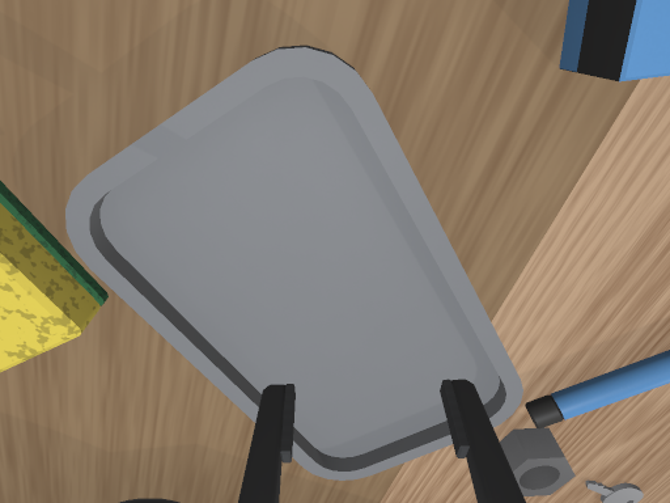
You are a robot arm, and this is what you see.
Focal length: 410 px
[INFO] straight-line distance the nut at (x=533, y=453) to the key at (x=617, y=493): 0.091 metres
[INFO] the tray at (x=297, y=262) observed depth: 0.154 metres
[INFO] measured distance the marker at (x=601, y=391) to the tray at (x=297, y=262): 0.152 metres
